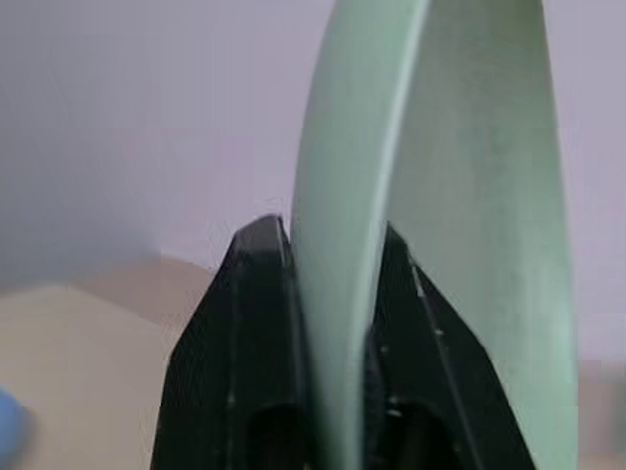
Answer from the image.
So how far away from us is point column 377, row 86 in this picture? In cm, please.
6.1 cm
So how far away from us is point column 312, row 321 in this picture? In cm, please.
6.8 cm
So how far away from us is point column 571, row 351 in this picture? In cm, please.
20.1 cm
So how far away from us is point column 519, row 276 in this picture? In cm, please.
19.5 cm
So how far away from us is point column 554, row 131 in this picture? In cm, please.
18.8 cm
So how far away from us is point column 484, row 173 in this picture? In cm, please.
18.1 cm
